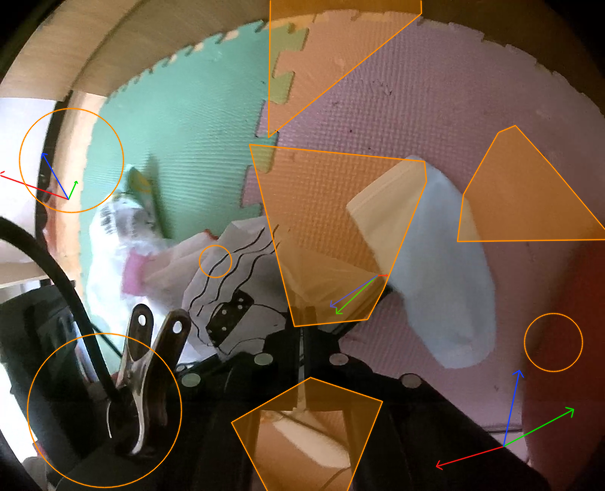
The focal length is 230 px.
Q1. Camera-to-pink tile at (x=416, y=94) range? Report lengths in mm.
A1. 114

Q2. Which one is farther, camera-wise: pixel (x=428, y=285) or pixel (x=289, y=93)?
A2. pixel (x=289, y=93)

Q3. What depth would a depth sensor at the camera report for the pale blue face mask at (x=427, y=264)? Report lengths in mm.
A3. 105

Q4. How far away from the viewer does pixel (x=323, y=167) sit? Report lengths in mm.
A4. 142

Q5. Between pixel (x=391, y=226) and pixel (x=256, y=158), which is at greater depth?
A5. pixel (x=256, y=158)

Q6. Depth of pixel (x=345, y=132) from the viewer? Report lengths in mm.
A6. 135

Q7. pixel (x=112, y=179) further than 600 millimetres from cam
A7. No

